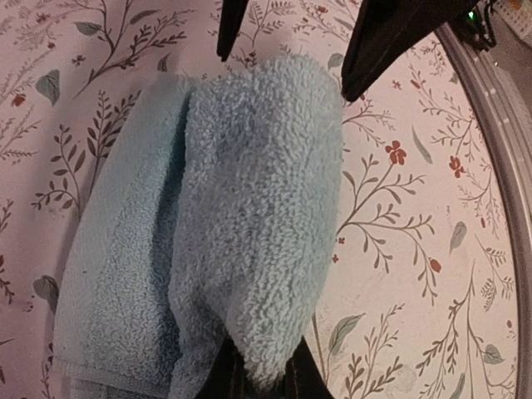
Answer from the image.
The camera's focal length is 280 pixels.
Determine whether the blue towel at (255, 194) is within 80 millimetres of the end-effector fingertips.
Yes

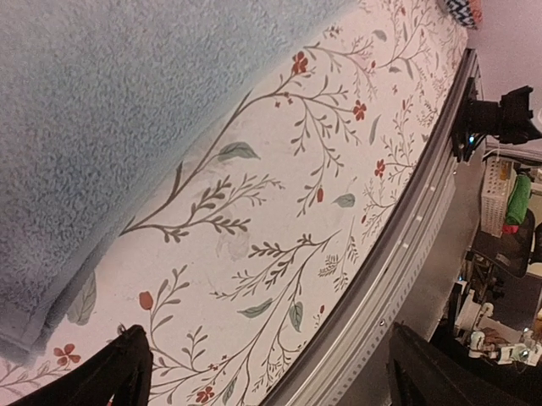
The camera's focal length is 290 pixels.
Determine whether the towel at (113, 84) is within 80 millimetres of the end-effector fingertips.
No

